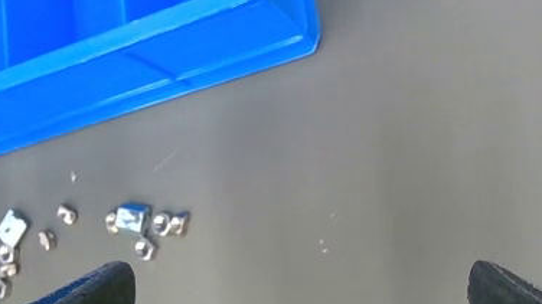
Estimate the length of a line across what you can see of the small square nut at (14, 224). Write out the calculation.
Physical size ≈ 2.4 cm
Opposite edges: (3, 244), (21, 214)
Apparent size = √((21 − 3)² + (244 − 214)²) = 35 px
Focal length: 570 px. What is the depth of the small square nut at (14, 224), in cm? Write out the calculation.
Distance = focal length × physical size / apparent size = 570 × 2.4 / 35 = 39.1 cm
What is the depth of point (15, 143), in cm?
37.7
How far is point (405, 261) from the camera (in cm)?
28.7
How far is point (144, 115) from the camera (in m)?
0.356
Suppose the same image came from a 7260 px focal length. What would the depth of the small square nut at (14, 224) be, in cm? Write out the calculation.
Distance = focal length × physical size / apparent size = 7260 × 2.4 / 35 = 497.8 cm
